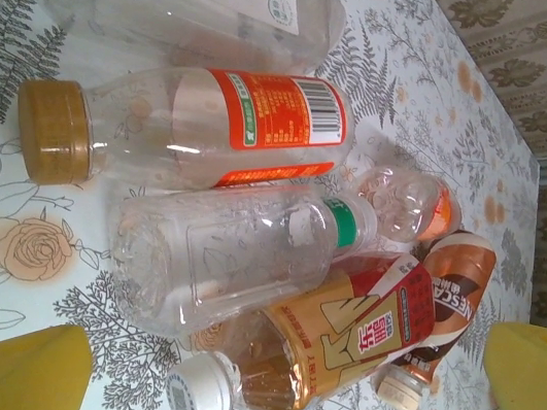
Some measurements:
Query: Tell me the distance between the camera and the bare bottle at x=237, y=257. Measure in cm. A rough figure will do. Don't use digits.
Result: eighteen centimetres
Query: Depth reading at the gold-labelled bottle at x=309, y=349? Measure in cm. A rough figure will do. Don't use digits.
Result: twenty centimetres
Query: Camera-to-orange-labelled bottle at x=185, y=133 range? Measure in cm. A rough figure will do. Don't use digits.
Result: seventeen centimetres
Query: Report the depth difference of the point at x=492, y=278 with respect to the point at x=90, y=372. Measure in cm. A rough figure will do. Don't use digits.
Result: forty-four centimetres
